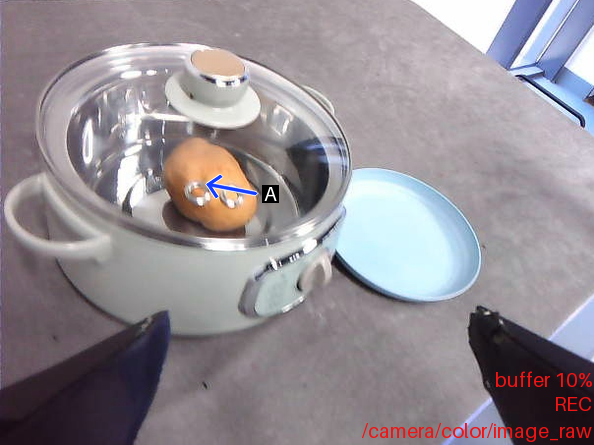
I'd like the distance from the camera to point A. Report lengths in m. 0.370 metres
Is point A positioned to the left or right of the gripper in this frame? left
